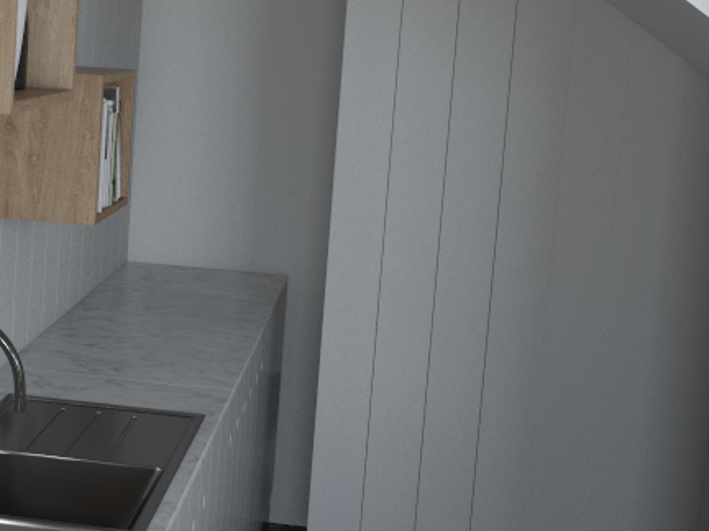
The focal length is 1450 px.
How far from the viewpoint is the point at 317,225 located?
16.5 ft

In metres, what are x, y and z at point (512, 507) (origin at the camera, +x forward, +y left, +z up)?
(4.26, -0.44, -0.68)

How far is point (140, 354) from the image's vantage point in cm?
373

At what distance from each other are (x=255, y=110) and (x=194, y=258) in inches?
22.0

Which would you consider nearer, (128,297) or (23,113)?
(23,113)

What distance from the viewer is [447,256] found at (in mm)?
4148

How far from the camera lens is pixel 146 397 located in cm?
333

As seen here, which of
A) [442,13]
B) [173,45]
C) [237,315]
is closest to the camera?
[442,13]

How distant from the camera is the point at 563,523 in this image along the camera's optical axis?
4260mm

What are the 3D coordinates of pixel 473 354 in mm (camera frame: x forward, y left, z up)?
(4195, -327, -248)

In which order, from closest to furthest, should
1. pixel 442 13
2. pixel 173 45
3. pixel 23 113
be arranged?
pixel 23 113 < pixel 442 13 < pixel 173 45

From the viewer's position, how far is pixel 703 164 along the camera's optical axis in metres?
4.08

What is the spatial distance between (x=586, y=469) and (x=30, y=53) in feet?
7.21

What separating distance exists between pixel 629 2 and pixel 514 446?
1296mm

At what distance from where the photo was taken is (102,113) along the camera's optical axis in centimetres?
329

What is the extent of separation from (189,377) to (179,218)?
157 centimetres

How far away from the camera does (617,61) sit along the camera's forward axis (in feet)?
13.3

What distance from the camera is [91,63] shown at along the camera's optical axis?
13.7ft

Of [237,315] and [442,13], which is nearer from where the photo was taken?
[442,13]

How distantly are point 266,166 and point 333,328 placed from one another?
3.24 ft

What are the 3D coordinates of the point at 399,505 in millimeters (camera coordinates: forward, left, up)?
(4272, -124, -685)

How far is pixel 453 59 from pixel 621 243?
68cm
